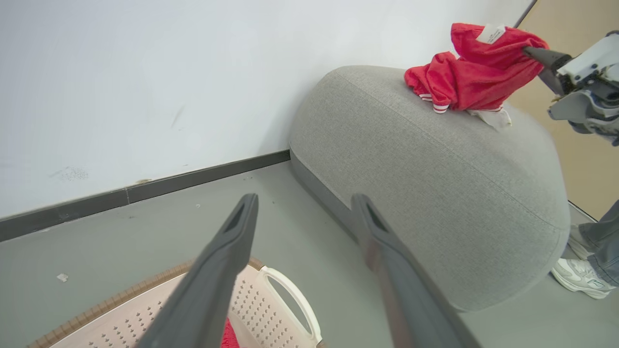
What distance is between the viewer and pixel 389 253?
0.237 feet

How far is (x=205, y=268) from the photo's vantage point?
2.61 inches

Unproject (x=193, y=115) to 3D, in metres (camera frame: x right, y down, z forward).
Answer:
(-0.220, -0.102, 0.449)

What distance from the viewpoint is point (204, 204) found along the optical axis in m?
0.545

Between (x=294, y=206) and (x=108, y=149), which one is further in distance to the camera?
(x=294, y=206)

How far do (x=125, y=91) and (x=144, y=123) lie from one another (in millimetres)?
67

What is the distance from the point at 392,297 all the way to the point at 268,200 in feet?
1.875

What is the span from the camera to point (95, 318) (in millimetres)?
219

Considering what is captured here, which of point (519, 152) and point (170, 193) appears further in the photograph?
point (170, 193)

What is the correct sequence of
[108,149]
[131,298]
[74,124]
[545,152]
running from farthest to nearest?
[545,152] > [108,149] > [74,124] > [131,298]

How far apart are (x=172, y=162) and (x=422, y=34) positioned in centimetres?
82.6

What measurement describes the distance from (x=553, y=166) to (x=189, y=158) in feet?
2.510

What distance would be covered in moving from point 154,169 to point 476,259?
608 millimetres

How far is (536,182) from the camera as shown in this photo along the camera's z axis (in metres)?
0.358

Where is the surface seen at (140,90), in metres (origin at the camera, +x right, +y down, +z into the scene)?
(-0.261, -0.123, 0.361)

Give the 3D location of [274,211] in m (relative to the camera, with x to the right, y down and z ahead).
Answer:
(-0.086, 0.108, 0.600)

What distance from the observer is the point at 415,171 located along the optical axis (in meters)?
0.409

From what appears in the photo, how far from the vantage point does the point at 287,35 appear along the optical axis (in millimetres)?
459

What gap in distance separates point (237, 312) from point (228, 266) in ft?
1.192

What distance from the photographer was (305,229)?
1.935 ft

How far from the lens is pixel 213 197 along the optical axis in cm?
56.8

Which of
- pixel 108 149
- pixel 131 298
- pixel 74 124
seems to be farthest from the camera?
pixel 108 149

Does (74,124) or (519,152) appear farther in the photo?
(519,152)
